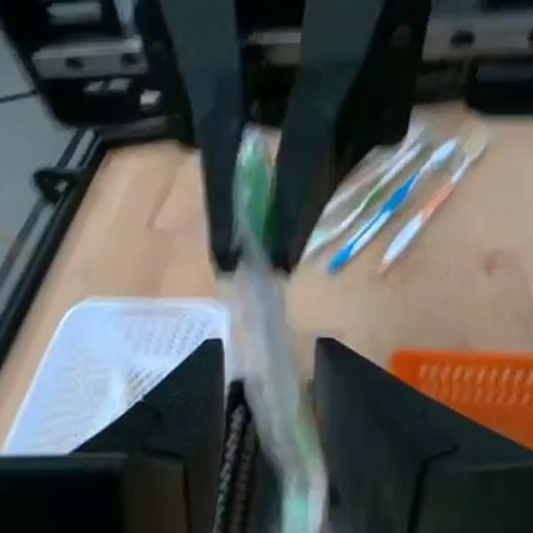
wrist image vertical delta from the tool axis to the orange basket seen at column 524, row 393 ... Down by 12 centimetres.
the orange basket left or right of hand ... Right.
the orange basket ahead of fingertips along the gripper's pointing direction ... 17 centimetres.
